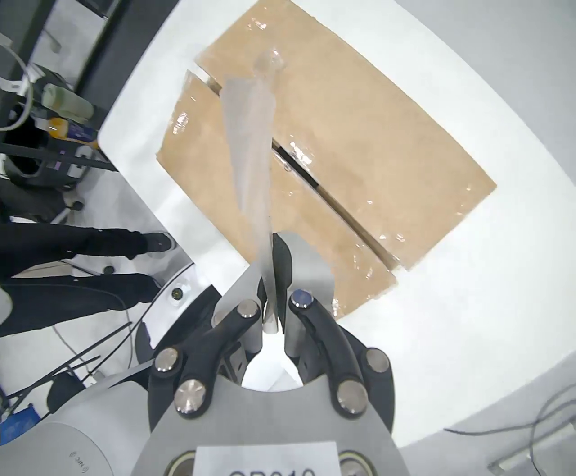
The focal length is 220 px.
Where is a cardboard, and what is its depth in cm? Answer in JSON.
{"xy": [379, 157], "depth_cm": 20.7}
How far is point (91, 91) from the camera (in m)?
0.77
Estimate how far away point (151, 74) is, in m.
0.46
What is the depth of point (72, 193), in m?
1.30
